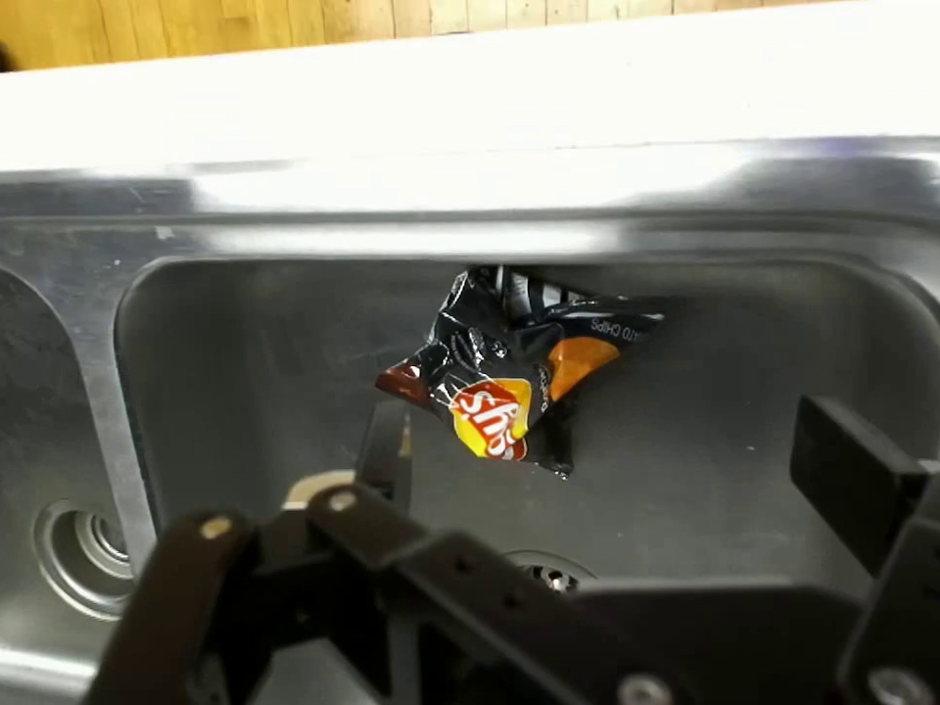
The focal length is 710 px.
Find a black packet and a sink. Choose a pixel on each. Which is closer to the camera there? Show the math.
Black packet: pixel (511, 363), depth ~ 38.4 cm
Sink: pixel (715, 241), depth ~ 25.2 cm
Depths: 25.2 < 38.4
Closer to the camera: sink
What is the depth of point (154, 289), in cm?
34.1
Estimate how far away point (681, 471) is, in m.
0.422
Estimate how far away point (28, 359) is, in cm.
53.7
